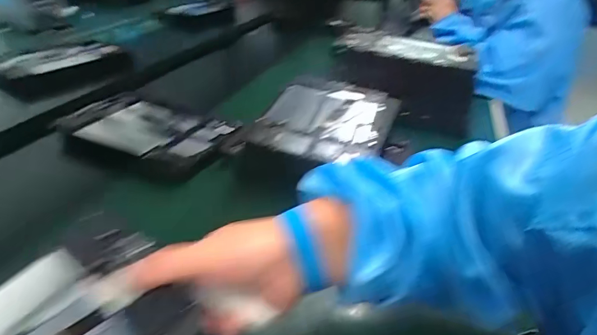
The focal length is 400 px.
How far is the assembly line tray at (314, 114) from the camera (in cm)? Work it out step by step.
Edges: (267, 109), (386, 138)
True size ~ 17.0 cm
Size in pixels = sqrt((386 - 267)**2 + (138 - 109)**2) = 122 px
Distance = focal length * true size / size in pixels = 400 * 17.0 / 122 = 55.7 cm
